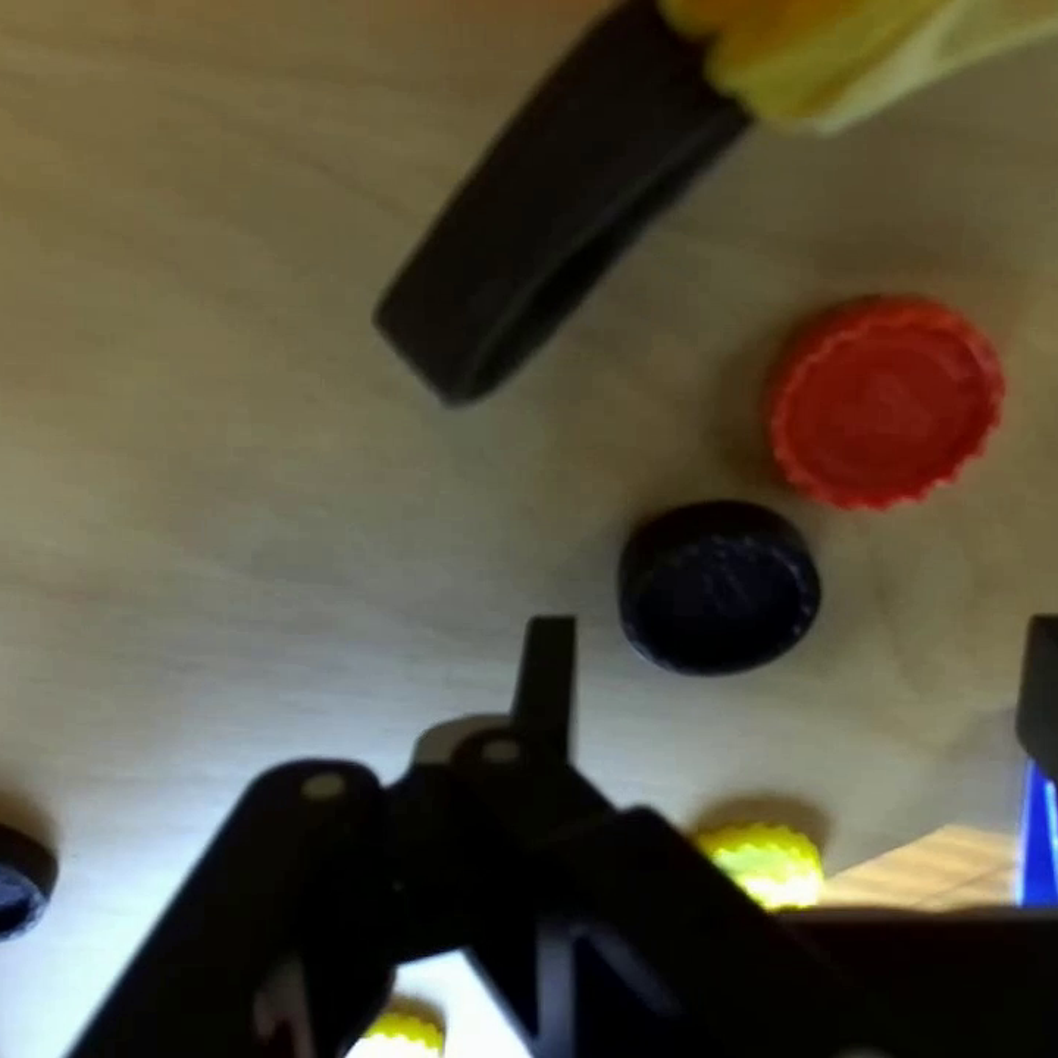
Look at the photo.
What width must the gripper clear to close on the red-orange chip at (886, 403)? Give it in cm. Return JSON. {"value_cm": 3.3}
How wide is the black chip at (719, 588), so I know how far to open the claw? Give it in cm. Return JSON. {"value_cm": 3.0}
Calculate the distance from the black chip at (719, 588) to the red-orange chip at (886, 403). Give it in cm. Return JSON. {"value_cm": 3.7}
